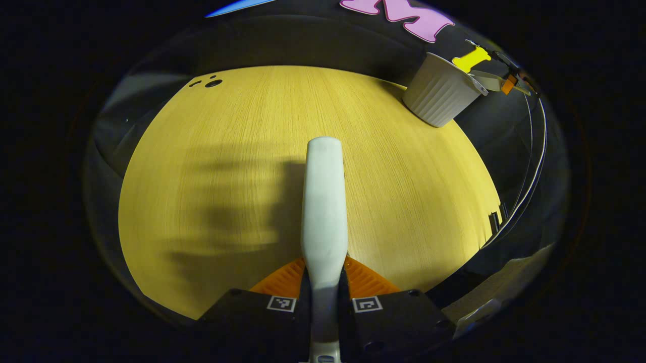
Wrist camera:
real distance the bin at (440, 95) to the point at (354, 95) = 8.4 in
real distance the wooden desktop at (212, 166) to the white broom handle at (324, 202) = 6.3 in
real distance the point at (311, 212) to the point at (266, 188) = 3.5 in
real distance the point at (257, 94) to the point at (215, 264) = 12.8 in
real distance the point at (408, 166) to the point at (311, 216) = 8.3 in
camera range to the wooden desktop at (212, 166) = 6.8 in
